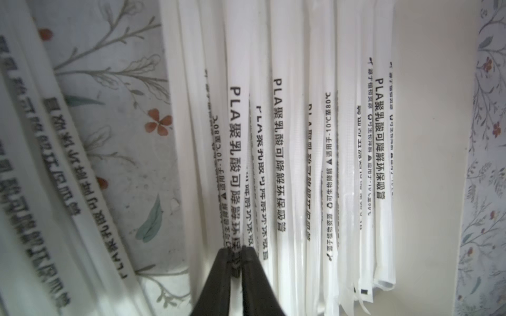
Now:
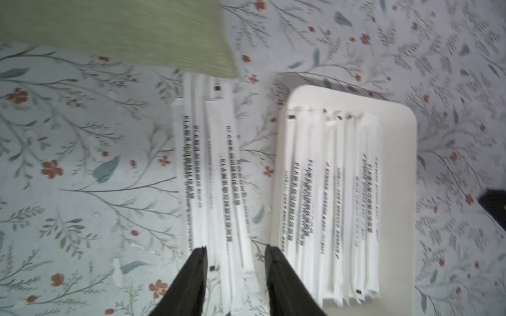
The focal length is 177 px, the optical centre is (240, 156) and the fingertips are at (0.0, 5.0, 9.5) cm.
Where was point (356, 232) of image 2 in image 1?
[360, 207]
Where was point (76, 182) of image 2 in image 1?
out of view
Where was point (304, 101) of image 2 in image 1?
out of view
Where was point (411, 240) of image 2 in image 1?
[458, 201]
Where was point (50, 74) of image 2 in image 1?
out of view
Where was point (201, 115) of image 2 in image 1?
out of view
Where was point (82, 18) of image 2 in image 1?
out of view
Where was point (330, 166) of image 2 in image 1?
[316, 91]
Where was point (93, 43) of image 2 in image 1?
out of view
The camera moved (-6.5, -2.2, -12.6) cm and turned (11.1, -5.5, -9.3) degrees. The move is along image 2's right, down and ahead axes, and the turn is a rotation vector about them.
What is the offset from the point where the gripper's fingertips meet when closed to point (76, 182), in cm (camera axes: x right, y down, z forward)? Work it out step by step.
In image 1: out of view, so can't triangulate
Depth by eye ≈ 18.1 cm
Right of the camera ≈ -16.8 cm
Down from the camera ≈ 2.5 cm
Offset = (right, down, depth) − fingertips = (-16.8, 2.5, 18.1) − (0.0, 5.0, 9.5) = (-16.8, -2.5, 8.6) cm
Between the fingers? no
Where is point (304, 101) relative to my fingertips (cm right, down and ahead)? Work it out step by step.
In image 1: out of view, so can't triangulate
Depth by eye ≈ 22.0 cm
Right of the camera ≈ 7.9 cm
Down from the camera ≈ -6.4 cm
Offset = (right, down, depth) − fingertips = (7.9, -6.4, 22.0) − (0.0, 5.0, 9.5) = (7.9, -11.4, 12.5) cm
Between the fingers? no
